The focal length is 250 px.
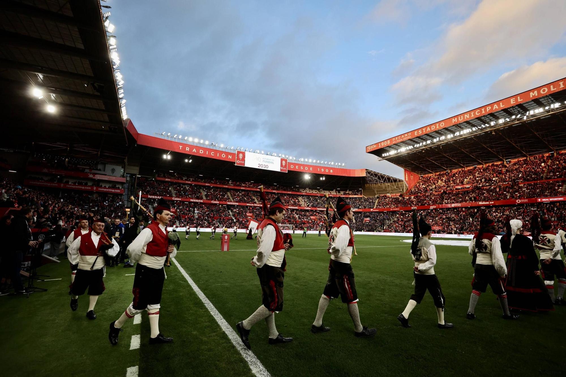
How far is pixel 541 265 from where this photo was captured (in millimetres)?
5648

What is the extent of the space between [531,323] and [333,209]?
13.3 feet

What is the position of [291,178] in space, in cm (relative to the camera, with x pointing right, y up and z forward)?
(189, 204, 5291)

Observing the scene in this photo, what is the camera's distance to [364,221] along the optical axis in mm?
49250

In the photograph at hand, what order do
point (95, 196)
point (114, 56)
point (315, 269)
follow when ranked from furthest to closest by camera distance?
1. point (95, 196)
2. point (114, 56)
3. point (315, 269)

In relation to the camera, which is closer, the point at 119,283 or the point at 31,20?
the point at 119,283

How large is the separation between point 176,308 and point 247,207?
142 ft

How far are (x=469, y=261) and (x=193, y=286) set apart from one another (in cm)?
1265

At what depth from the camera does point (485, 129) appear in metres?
29.2

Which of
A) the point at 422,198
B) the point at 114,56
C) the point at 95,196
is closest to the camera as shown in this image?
the point at 114,56

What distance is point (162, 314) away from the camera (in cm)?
479

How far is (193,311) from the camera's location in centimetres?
496

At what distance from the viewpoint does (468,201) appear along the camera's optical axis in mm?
35875

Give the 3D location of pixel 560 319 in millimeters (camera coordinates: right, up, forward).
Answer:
(5226, -2465, 4688)

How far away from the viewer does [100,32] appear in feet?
36.3

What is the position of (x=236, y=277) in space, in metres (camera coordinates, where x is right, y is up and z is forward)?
(-1.48, -2.86, 7.96)

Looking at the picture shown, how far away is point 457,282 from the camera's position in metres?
7.78

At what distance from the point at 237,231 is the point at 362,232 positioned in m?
23.2

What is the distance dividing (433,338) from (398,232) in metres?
37.8

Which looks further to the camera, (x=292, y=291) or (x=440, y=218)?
(x=440, y=218)

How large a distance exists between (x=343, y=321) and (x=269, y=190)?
48.7 metres

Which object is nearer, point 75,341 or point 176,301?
point 75,341

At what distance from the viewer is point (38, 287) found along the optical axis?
6629mm
